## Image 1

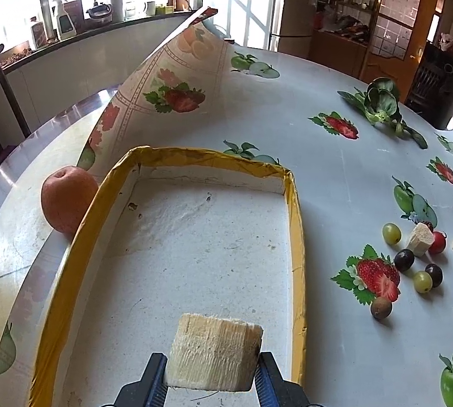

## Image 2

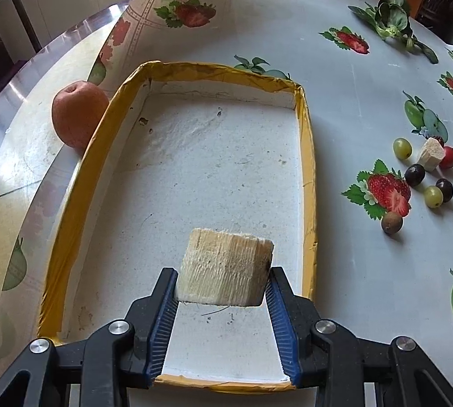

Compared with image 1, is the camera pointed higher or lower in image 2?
lower
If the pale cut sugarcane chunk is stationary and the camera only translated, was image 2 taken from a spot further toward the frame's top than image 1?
no
